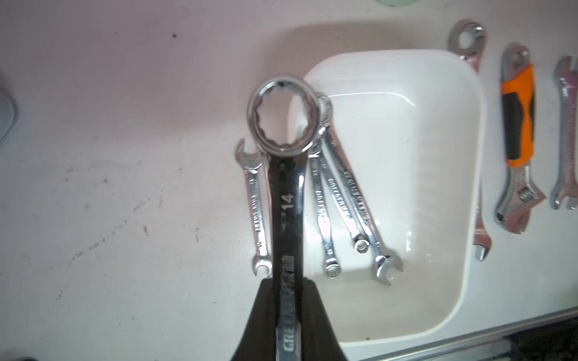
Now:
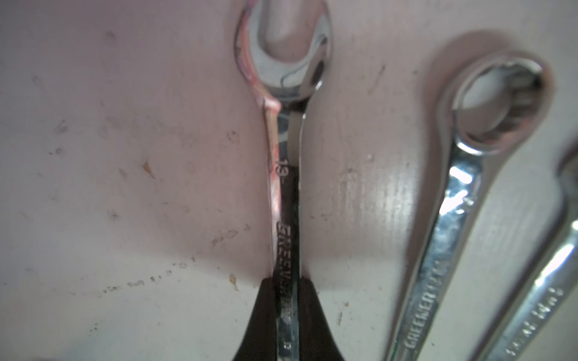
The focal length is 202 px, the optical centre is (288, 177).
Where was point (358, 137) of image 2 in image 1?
[178, 159]
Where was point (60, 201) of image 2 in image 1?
[61, 204]
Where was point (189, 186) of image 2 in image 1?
[123, 186]
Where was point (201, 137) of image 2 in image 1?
[127, 166]
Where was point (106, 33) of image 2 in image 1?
[95, 138]
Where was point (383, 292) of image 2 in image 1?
[207, 218]
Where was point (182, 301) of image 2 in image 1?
[120, 251]
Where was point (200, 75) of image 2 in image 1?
[126, 147]
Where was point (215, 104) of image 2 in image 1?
[132, 155]
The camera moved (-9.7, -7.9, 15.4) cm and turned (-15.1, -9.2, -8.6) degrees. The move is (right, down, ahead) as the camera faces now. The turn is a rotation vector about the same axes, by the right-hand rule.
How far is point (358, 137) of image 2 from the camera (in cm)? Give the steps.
In image 1: (178, 159)
Lens distortion: small
With the camera's turn undone = (178, 159) rotated by (15.1, 9.2, 8.6) degrees = (219, 92)
Shift in x = 219 - 358 = -139 px
Pixels from centre = 219 - 288 = -69 px
Depth = (focal length * move right - pixels from centre * move ahead) / shift = (202 * (-9.7) - (-69) * 15.4) / (-139) = (-1959.4 - (-1062.6)) / (-139) = -896.8 / (-139) = 6.5 cm
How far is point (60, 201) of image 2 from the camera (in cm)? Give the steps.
In image 1: (61, 204)
Lens distortion: small
With the camera's turn undone = (61, 204) rotated by (15.1, 9.2, 8.6) degrees = (123, 123)
Shift in y = 123 - 201 = -78 px
Pixels from centre = 123 - 177 = -54 px
Depth = (focal length * move down - pixels from centre * move ahead) / shift = (202 * (-7.9) - (-54) * 15.4) / (-78) = (-1595.8 - (-831.6)) / (-78) = -764.2 / (-78) = 9.8 cm
